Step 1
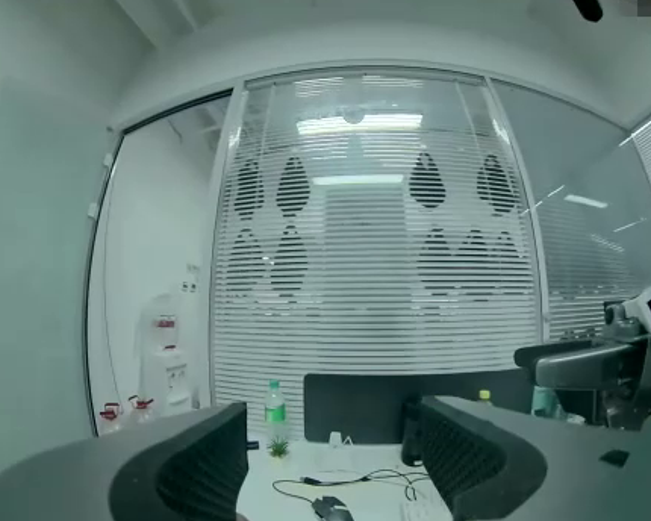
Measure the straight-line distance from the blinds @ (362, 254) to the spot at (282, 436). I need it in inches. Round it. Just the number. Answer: 25
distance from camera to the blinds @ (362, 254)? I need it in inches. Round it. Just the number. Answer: 32
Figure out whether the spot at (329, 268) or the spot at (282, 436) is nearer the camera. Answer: spot at (282, 436)
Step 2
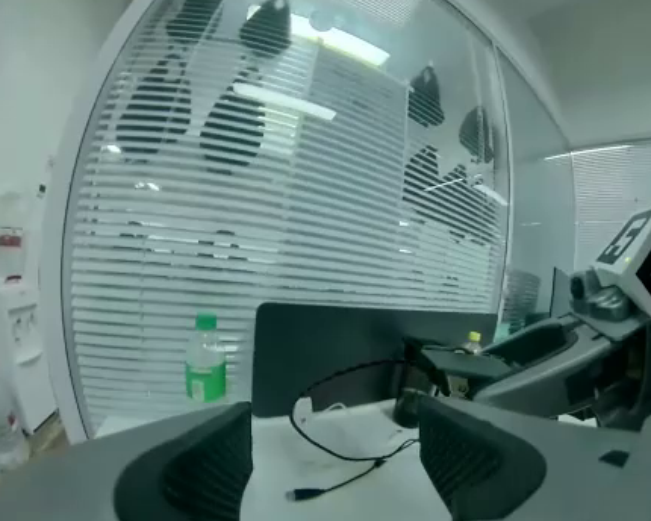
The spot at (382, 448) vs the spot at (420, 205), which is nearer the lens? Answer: spot at (382, 448)
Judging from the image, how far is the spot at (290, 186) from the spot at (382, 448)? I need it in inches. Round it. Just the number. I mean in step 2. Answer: 22
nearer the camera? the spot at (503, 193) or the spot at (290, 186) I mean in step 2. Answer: spot at (290, 186)
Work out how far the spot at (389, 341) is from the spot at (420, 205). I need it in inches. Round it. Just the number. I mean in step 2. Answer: 16
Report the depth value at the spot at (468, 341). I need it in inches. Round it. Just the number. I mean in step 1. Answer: 26
